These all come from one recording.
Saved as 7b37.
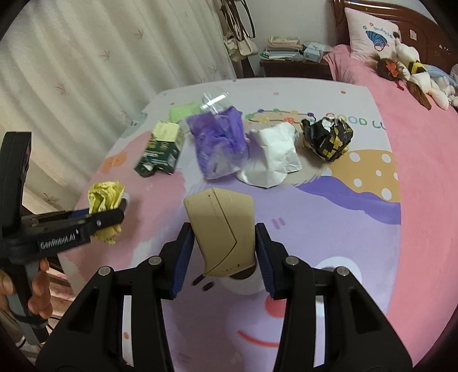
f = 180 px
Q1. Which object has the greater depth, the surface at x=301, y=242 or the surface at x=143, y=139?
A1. the surface at x=143, y=139

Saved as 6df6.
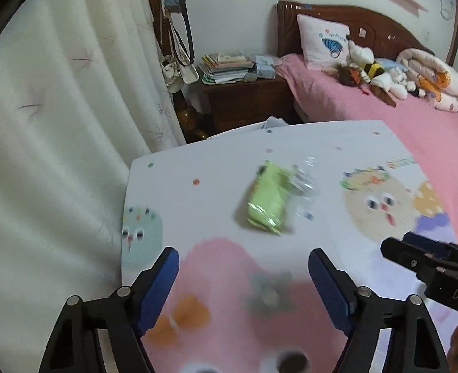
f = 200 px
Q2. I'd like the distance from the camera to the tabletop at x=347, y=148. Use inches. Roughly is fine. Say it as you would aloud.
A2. sixteen inches

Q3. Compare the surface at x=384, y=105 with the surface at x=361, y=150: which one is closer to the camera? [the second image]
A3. the surface at x=361, y=150

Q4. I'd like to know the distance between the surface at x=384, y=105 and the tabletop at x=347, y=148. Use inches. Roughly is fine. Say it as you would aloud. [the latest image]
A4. thirty inches

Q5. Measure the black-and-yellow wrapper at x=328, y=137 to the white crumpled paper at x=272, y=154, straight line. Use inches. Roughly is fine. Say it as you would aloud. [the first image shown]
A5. three inches

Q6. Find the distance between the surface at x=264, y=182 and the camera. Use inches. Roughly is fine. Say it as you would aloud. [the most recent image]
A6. fourteen inches

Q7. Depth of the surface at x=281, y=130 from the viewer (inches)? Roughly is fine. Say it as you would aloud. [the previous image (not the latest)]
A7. eight inches

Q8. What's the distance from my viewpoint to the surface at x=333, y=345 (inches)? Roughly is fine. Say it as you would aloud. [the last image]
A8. seven inches

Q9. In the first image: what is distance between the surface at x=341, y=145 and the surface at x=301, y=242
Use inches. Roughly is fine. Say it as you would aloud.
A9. five inches

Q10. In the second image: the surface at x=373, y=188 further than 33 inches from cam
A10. no

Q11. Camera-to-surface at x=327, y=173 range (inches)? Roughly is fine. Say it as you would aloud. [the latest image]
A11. fifteen inches

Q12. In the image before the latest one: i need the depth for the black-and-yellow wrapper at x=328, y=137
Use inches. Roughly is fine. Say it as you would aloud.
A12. eight inches

